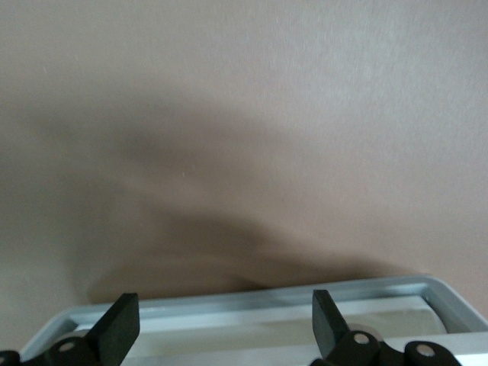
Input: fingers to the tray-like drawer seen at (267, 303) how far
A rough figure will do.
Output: ~5cm
